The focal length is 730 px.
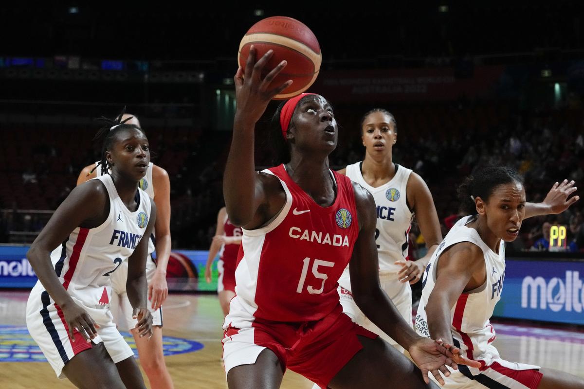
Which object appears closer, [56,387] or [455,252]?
[455,252]

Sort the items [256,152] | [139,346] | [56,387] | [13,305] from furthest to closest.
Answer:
[256,152], [13,305], [56,387], [139,346]

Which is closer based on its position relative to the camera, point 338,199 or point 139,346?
point 338,199

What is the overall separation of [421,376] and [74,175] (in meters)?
20.0

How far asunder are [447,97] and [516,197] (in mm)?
19014

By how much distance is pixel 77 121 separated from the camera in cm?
2406

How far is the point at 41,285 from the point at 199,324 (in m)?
6.57

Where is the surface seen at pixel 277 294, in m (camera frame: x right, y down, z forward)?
(-0.06, 0.40, 2.92)

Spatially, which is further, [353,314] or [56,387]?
[56,387]

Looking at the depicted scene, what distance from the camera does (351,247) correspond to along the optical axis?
304cm

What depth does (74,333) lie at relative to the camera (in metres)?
3.25

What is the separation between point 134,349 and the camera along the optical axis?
7758 millimetres

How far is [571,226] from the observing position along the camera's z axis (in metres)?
12.0

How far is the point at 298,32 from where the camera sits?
274 cm

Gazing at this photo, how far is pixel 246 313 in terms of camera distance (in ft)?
9.76

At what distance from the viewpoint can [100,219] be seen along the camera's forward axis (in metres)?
3.58

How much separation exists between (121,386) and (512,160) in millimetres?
14794

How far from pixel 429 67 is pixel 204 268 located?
1082 cm

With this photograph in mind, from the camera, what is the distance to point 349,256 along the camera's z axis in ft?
10.00

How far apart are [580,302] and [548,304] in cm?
45

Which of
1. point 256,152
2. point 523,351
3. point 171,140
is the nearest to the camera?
point 523,351

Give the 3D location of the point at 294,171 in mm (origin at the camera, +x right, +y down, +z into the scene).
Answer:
(9, -97, 3061)

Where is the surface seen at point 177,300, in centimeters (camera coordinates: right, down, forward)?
(-208, 194, 1330)
